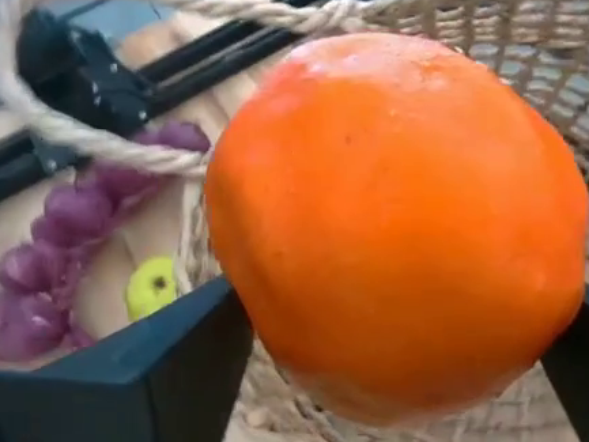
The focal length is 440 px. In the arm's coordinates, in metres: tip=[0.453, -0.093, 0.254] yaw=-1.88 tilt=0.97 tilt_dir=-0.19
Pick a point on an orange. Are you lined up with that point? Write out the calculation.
Orange: pixel (396, 221)
Where the gripper would land, going straight down: (392, 277)
Gap right in the picture ≈ 0.004 m
Gap up in the picture ≈ -0.011 m, after correcting for the viewing angle (in raw pixels, the point is above the landing spot)
Picture right, in the arm's axes = (cos(yaw), sin(yaw)) = (cos(-1.88), sin(-1.88)) = (-0.304, -0.953)
Picture up, in the arm's axes = (-sin(yaw), cos(yaw)) = (0.953, -0.304)
Move = gap right * picture right + gap up * picture up = 0.004 * (-0.304, -0.953) + (-0.011) * (0.953, -0.304) = (-0.012, 0.000) m
Target = tip + move = (0.453, -0.093) + (-0.012, 0.000) = (0.441, -0.093) m
Distance to move = sqrt((-0.012)^2 + 0.000^2) = 0.012 m
Lined up (within 0.02 m)? 0.012 < 0.02, so yes
